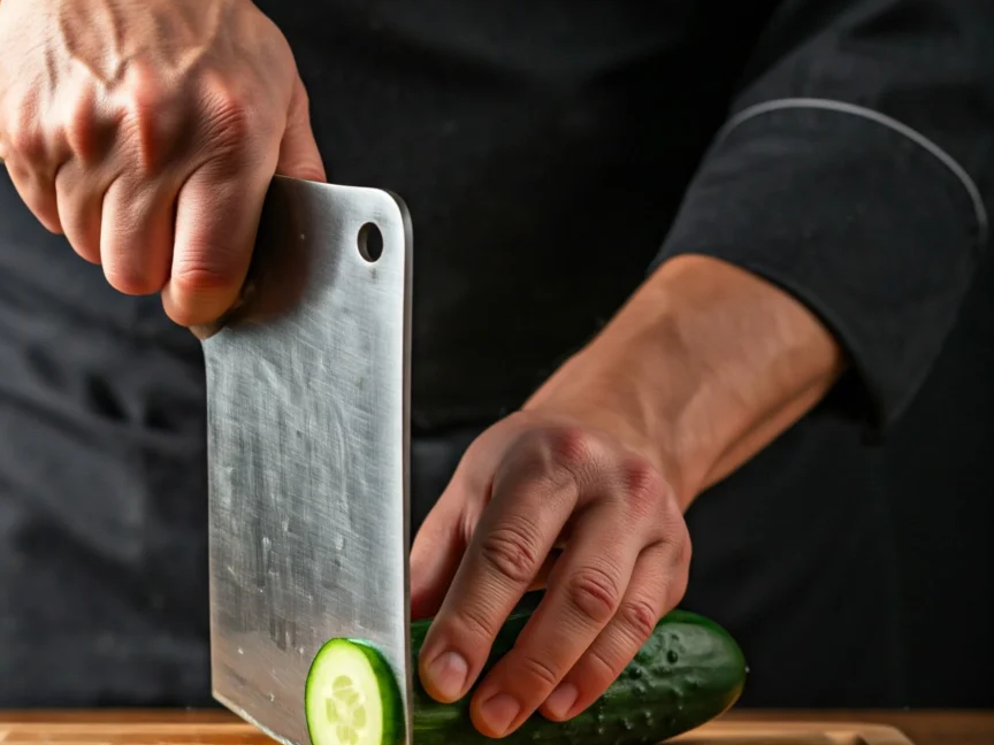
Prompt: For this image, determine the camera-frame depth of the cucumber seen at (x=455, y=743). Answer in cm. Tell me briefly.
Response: The depth of the cucumber seen at (x=455, y=743) is 80.5 centimetres.

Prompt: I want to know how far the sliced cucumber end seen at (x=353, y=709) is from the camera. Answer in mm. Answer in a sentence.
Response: The distance from the camera to the sliced cucumber end seen at (x=353, y=709) is 790 millimetres.

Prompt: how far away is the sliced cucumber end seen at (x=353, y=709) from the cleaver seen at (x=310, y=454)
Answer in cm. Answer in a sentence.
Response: The real-world distance between the cleaver seen at (x=310, y=454) and the sliced cucumber end seen at (x=353, y=709) is approximately 8.4 centimetres.

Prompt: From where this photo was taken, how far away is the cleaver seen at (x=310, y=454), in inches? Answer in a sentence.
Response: The distance between the lens and the cleaver seen at (x=310, y=454) is 32.0 inches.

